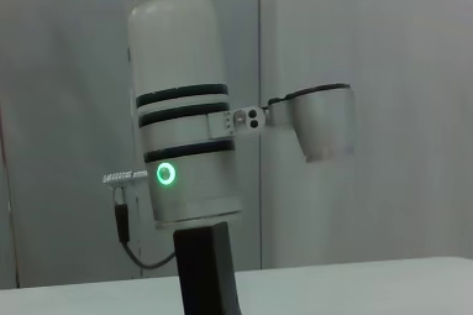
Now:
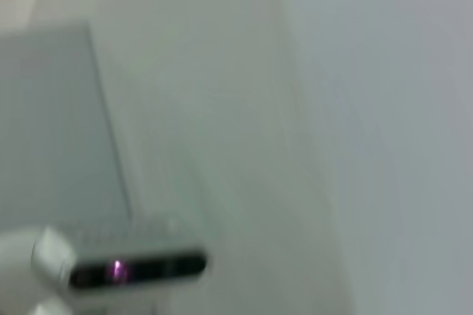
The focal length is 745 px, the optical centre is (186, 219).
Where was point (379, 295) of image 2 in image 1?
out of view
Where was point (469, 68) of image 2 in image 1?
out of view
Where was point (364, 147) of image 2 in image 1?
out of view
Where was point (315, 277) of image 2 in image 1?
[447, 40]
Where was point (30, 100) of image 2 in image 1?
out of view
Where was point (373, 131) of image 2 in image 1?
out of view
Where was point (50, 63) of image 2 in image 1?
out of view
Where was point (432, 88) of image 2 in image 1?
out of view
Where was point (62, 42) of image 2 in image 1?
out of view
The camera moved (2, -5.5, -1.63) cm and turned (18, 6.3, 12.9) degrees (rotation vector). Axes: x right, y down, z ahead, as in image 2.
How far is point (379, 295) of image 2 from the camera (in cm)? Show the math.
Match in image 1: out of view, so can't triangulate
Estimated depth ≈ 84.8 cm
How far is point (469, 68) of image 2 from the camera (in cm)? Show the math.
Match in image 1: out of view, so can't triangulate
Estimated depth ≈ 66.1 cm
